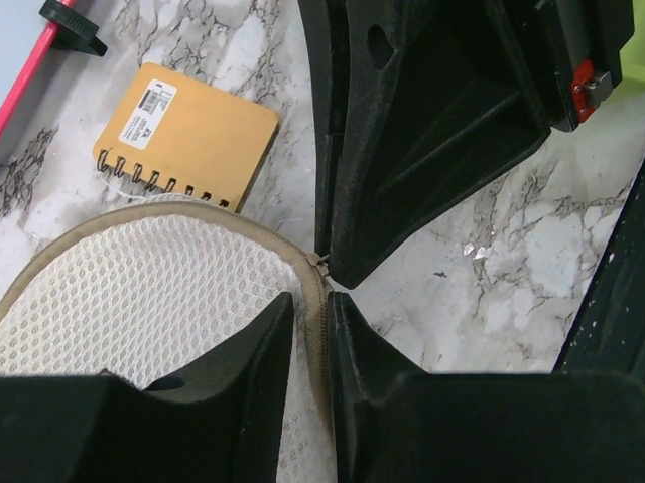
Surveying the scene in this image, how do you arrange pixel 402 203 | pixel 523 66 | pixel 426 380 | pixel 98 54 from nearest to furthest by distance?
pixel 426 380 < pixel 523 66 < pixel 402 203 < pixel 98 54

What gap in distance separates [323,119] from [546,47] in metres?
0.06

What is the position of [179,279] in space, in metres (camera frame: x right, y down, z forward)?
(-0.057, 0.015, 0.177)

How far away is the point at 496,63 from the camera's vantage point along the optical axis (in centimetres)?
11.1

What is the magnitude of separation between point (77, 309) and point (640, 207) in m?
0.35

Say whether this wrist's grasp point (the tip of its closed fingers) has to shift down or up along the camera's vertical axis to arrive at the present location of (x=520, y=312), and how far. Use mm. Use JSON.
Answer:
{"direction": "down", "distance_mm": 27}

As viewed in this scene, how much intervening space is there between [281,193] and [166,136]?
86mm

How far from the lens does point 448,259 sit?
291 millimetres

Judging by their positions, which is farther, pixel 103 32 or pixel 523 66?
pixel 103 32

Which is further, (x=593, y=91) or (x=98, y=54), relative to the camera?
(x=98, y=54)

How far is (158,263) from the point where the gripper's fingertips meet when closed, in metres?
0.07

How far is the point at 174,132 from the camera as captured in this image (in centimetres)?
29.7

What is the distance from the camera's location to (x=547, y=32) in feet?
0.32

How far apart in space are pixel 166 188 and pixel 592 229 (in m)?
0.29

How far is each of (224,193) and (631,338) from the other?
28.6cm

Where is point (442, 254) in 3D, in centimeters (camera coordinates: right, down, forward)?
(8.1, 0.8, 29.2)

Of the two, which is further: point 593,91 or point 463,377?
point 593,91

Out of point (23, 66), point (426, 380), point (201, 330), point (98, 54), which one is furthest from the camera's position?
point (98, 54)

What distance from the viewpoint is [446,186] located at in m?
0.14

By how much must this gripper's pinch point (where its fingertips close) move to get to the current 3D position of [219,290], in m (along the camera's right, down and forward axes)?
(-0.036, -0.002, 0.020)

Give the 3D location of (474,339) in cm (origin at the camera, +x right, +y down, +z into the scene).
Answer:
(9.9, 6.4, 28.2)

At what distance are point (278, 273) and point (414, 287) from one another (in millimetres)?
153

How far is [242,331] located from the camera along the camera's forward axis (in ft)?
0.35

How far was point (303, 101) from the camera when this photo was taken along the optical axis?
1.021 ft

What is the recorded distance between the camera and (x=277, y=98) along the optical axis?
31.2cm

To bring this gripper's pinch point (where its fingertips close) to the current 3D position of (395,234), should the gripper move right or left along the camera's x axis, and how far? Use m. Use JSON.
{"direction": "right", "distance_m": 0.028}

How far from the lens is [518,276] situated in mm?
289
